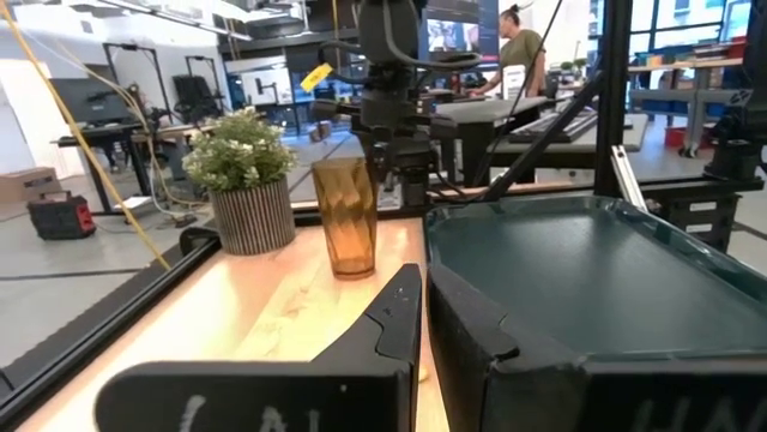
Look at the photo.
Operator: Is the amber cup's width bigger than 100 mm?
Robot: No
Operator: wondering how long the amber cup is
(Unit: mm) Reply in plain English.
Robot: Looks like 163 mm.
